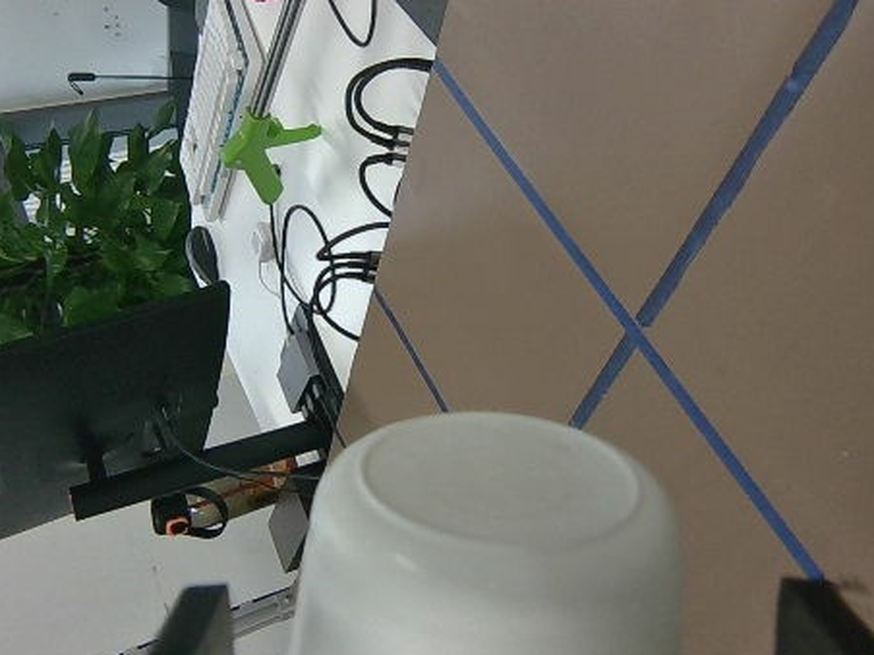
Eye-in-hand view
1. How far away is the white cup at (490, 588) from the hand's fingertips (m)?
Roughly 0.040 metres.
